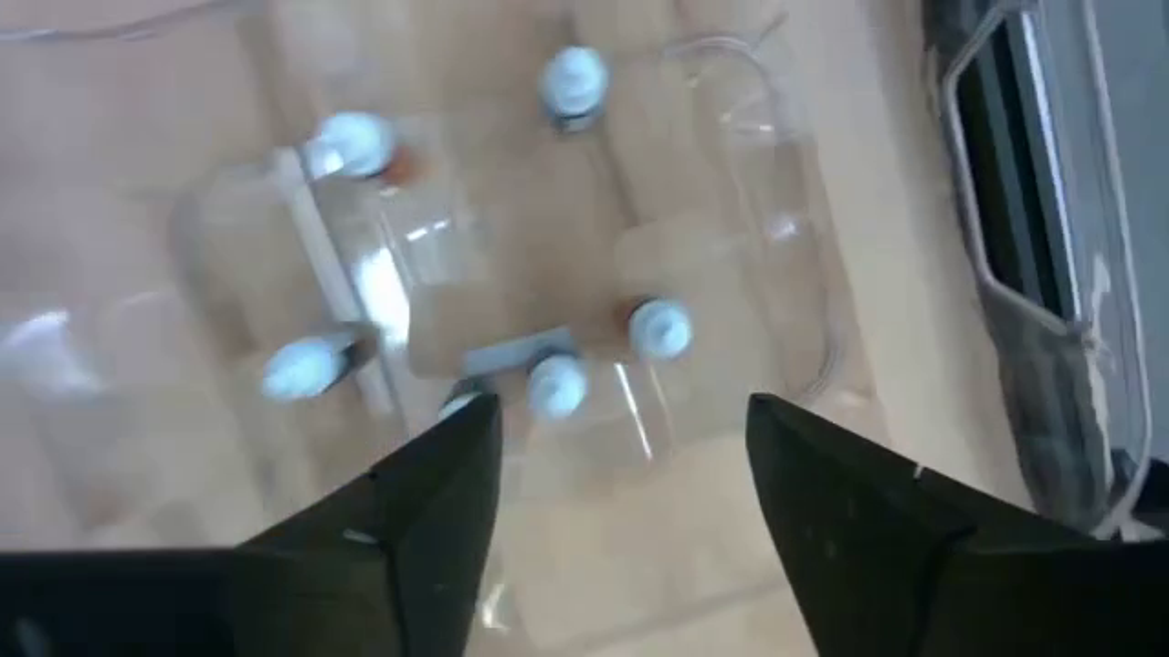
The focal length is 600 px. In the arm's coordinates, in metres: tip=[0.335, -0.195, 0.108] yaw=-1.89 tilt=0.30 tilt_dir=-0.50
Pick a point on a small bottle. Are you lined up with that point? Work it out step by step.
Small bottle: pixel (660, 320)
Where the gripper would land: (592, 352)
Gap right in the image ≈ 0.018 m
Gap up in the image ≈ 0.014 m
Image right, in the arm's axes = (cos(yaw), sin(yaw)) = (cos(-1.89), sin(-1.89)) = (-0.314, -0.949)
Image up, in the arm's axes = (-sin(yaw), cos(yaw)) = (0.949, -0.314)
Move = gap right · image right + gap up · image up = 0.018 · (-0.314, -0.949) + 0.014 · (0.949, -0.314) = (0.008, -0.021) m
New position = tip + move = (0.335, -0.195) + (0.008, -0.021) = (0.343, -0.216) m
Length of the move = √(0.008² + (-0.021)²) = 0.022 m
Lined up (within 0.02 m)? 0.022 ≥ 0.02, so no
